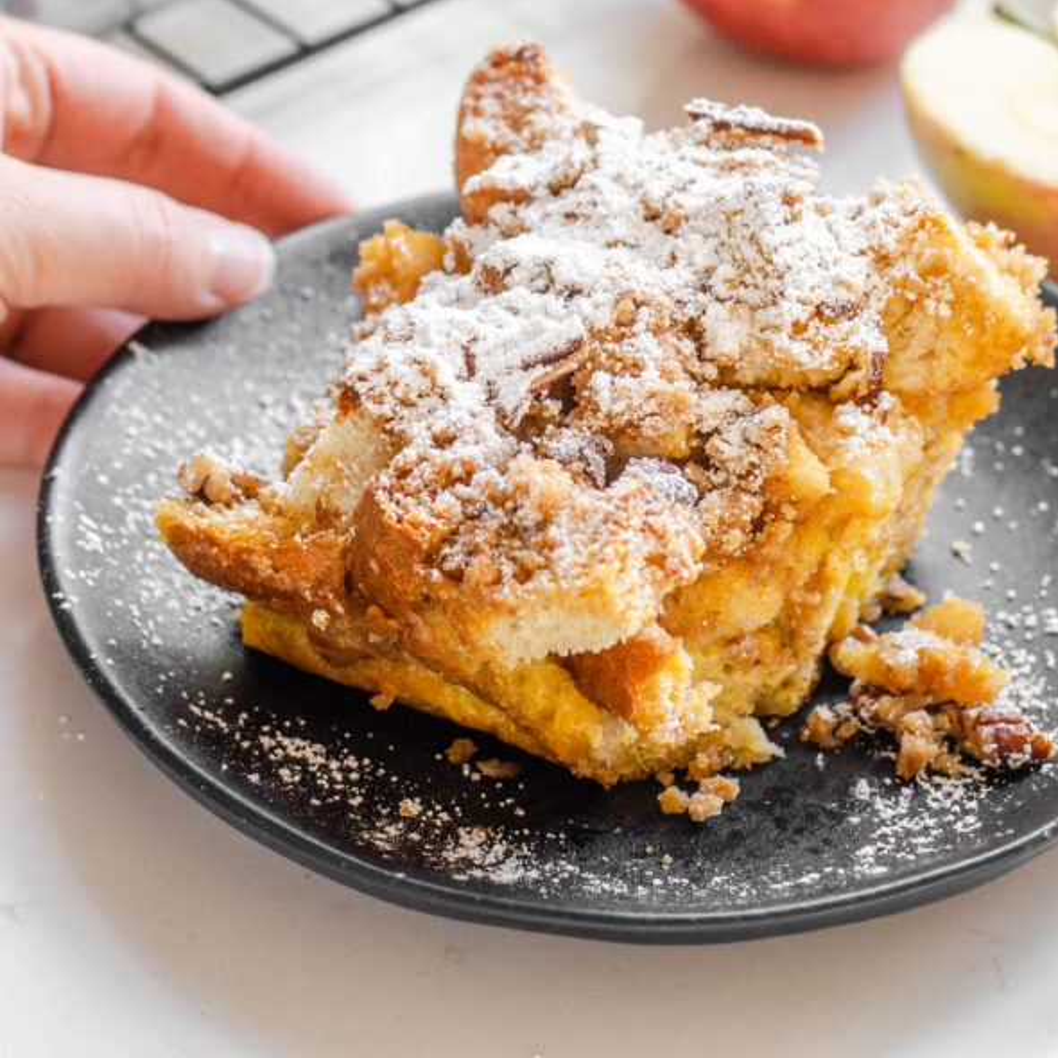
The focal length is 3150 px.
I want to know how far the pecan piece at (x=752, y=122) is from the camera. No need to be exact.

48 cm

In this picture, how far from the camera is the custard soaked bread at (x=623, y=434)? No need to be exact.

45 cm

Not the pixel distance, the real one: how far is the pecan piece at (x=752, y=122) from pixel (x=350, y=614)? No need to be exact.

10 cm

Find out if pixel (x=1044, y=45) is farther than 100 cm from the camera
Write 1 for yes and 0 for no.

0

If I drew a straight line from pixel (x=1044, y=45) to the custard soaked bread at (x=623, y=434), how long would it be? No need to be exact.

16 cm

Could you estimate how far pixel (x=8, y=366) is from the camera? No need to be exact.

51 cm

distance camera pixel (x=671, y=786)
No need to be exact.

44 cm

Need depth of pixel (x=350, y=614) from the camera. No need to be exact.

44 cm

